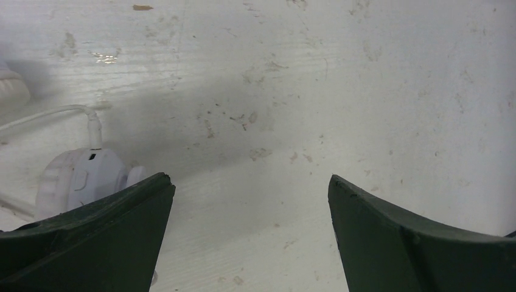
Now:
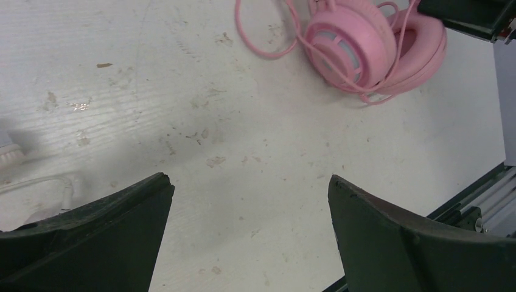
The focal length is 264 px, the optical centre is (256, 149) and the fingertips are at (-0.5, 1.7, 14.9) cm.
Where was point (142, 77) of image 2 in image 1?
[188, 32]
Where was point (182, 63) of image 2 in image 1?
[241, 22]
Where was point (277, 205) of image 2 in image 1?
[320, 216]
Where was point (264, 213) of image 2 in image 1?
[304, 223]
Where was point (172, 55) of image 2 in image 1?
[230, 8]
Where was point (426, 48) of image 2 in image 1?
out of view
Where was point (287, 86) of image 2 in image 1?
[361, 73]
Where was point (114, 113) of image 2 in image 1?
[146, 74]
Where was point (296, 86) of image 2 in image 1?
[370, 75]
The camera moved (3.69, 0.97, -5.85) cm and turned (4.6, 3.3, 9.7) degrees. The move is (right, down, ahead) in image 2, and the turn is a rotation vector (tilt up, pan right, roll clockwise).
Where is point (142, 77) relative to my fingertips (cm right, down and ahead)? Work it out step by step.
In image 1: (188, 32)
Lens distortion: small
Corrected for the turn = (188, 32) rotated by (-4.6, -3.3, -9.7) degrees = (157, 69)
Shift in x = 157 - 142 = 15 px
Pixels from centre = 157 - 256 = -99 px
Depth = (focal length * move right - pixels from centre * move ahead) / shift = (264 * 3.69 - (-99) * (-5.85)) / 15 = (974.16 - 579.15) / 15 = 395.01 / 15 = 26.3 cm
Right of the camera = (x - centre x) * depth / focal length = (142 - 256) * 26.3 / 264 = -11.4 cm
Down from the camera = (y - centre y) * depth / focal length = (77 - 149) * 26.3 / 264 = -7.2 cm
Offset = (right, down, depth) - fingertips = (-11.4, -7.2, 26.3) - (-0.5, 1.7, 14.9) = (-10.9, -8.9, 11.4) cm
Between the fingers? no
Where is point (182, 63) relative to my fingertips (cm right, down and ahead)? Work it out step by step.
In image 1: (241, 22)
Lens distortion: small
Corrected for the turn = (241, 22) rotated by (-4.6, -3.3, -9.7) degrees = (208, 52)
Shift in x = 208 - 182 = 26 px
Pixels from centre = 208 - 256 = -48 px
Depth = (focal length * move right - pixels from centre * move ahead) / shift = (264 * 3.69 - (-48) * (-5.85)) / 26 = (974.16 - 280.8) / 26 = 693.36 / 26 = 26.7 cm
Right of the camera = (x - centre x) * depth / focal length = (182 - 256) * 26.7 / 264 = -7.5 cm
Down from the camera = (y - centre y) * depth / focal length = (63 - 149) * 26.7 / 264 = -8.7 cm
Offset = (right, down, depth) - fingertips = (-7.5, -8.7, 26.7) - (-0.5, 1.7, 14.9) = (-7.0, -10.4, 11.8) cm
Between the fingers? no
